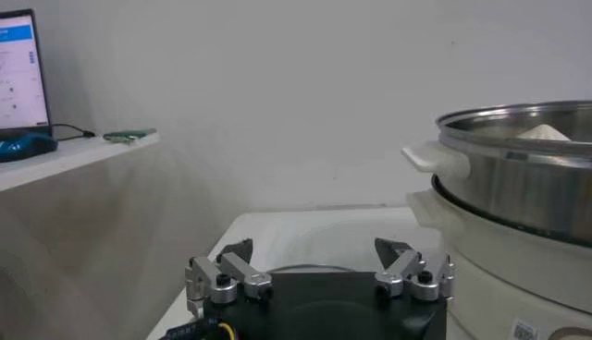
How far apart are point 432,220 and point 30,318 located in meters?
1.212

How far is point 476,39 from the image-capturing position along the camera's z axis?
0.560 meters

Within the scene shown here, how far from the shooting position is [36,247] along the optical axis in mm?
843

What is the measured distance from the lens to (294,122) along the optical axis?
651 millimetres

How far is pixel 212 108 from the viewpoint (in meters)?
0.667

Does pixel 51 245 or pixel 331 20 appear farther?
pixel 51 245

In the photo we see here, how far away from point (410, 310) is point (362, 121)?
52.6cm

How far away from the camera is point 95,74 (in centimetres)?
68.1

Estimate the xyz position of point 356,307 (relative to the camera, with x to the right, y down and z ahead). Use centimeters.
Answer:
(2.8, 6.4, 14.5)

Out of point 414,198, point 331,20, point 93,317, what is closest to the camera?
point 414,198

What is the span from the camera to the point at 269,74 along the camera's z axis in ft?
2.066

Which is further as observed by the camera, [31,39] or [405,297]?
[31,39]

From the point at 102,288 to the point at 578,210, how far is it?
1039 millimetres

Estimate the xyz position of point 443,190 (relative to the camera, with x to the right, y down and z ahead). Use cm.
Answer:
(15.4, 1.9, 32.2)

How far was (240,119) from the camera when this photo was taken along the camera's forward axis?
2.180 ft

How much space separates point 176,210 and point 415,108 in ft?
1.968

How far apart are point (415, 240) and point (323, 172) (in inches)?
9.54

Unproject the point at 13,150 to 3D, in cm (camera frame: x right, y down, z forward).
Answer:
(-38.4, -3.1, 40.5)

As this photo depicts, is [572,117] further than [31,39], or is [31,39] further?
[31,39]

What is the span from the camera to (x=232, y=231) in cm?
62.1

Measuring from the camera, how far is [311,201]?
69.5 cm

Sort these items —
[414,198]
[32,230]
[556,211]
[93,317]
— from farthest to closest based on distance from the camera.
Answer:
[93,317]
[32,230]
[414,198]
[556,211]

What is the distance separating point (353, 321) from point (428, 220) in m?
0.205
